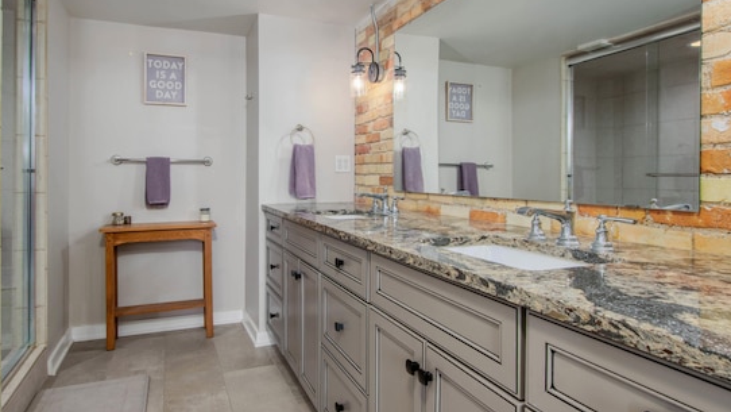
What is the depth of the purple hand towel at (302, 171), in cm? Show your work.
Endpoints: (302, 143), (302, 199)
Real span: about 37.7 cm
Span in pixels = 199 - 143 = 56 px
Focal length: about 400 px
Depth = focal length * real span / span in pixels = 400 * 37.7 / 56 = 269.3 cm
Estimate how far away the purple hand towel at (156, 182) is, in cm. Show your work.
Endpoints: (157, 157), (157, 207)
Real span: about 35.4 cm
Span in pixels = 207 - 157 = 50 px
Depth = focal length * real span / span in pixels = 400 * 35.4 / 50 = 283.2 cm
